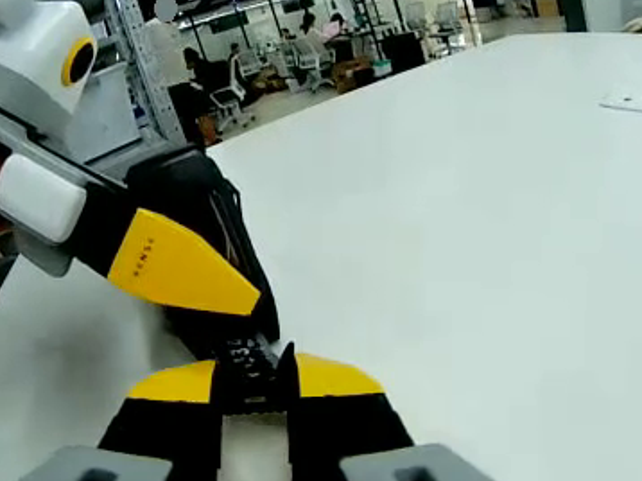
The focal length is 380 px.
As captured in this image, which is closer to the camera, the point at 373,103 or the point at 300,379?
the point at 300,379

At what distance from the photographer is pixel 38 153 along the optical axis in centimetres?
10.3

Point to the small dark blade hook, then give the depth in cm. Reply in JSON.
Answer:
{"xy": [251, 368], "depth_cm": 12.4}

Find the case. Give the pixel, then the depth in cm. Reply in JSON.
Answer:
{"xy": [201, 194], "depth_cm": 14.4}

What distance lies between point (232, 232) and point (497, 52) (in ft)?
2.42

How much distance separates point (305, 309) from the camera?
17.9 cm

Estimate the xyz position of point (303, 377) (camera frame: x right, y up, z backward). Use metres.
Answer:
(-0.003, -0.037, -0.097)

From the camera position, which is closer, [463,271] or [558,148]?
[463,271]

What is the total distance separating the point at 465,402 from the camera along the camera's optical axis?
11.4 cm

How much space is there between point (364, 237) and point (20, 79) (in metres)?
0.19

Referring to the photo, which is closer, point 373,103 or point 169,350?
point 169,350

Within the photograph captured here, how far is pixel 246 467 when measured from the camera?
11.0 cm

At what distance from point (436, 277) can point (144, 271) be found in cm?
12.7

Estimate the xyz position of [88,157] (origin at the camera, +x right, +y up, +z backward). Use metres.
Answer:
(-0.727, 0.247, -1.010)

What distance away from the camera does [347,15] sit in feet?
15.57

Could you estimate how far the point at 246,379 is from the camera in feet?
0.39

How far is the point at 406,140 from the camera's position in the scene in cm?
34.4

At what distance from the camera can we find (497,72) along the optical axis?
499 millimetres

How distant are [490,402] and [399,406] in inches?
1.24
